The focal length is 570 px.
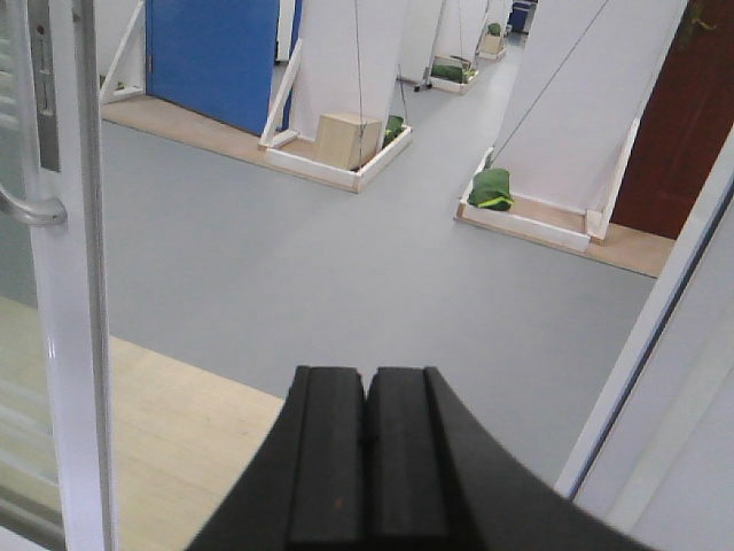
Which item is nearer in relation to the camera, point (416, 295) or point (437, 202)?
point (416, 295)

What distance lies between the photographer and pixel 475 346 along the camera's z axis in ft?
6.134

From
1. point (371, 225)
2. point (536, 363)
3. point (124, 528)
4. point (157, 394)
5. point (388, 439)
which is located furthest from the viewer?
point (371, 225)

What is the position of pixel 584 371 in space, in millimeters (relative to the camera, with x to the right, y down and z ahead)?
(729, 376, 1881)

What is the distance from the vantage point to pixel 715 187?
0.447 meters

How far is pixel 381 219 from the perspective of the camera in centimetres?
254.2

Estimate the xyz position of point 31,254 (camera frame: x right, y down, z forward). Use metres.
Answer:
(-0.407, -0.003, 0.712)

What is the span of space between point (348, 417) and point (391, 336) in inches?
68.39

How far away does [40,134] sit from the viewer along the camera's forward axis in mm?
617

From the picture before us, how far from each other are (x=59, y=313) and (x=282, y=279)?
1.279m

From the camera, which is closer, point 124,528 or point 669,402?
point 669,402

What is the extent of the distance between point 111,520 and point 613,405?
2.473ft

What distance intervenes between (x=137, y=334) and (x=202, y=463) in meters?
0.529

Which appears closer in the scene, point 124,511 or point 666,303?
point 666,303

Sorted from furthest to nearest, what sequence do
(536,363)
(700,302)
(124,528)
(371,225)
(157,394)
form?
(371,225) → (536,363) → (157,394) → (124,528) → (700,302)

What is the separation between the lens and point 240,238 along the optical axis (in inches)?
86.89

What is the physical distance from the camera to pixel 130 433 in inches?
51.32

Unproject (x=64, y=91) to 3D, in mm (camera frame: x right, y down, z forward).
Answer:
(-308, -172, 598)

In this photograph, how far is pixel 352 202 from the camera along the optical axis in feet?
8.706

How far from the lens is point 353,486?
0.079 m

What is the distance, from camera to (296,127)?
326.8 cm

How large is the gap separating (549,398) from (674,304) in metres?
1.346

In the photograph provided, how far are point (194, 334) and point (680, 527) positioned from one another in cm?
137.5
